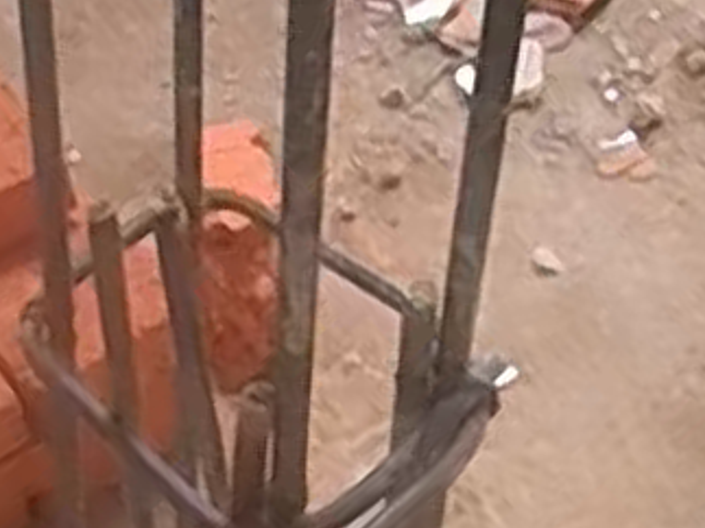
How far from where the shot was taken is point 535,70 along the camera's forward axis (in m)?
1.12

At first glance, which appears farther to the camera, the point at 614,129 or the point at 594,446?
the point at 614,129

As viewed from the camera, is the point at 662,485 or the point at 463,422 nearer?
the point at 463,422

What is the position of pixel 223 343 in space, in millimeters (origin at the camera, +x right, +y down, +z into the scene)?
(-78, 48, 908)

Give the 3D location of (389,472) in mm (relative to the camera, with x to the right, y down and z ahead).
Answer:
(9, 51, 367)

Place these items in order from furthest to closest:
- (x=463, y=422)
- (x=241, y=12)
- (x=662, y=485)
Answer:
(x=241, y=12) → (x=662, y=485) → (x=463, y=422)

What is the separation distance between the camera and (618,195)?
1049mm

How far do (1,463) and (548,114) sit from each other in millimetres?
494

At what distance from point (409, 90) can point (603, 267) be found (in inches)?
8.49

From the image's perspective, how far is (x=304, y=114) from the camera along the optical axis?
279 millimetres

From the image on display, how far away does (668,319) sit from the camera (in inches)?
38.34

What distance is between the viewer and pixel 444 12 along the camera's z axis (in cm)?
115.7

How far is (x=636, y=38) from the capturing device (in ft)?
3.72

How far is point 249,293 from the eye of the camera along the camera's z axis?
2.981ft

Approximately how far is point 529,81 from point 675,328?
0.24 metres

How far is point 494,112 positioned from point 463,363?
7.9cm

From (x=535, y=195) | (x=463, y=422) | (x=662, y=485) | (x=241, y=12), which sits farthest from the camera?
(x=241, y=12)

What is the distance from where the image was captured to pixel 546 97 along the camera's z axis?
3.618 ft

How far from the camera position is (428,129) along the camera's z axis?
1.08 meters

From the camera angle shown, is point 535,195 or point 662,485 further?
point 535,195

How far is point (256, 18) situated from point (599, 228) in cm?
32.3

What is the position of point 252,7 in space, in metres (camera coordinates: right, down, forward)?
(-0.079, -0.201, 1.171)

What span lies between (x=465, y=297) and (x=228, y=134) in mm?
607
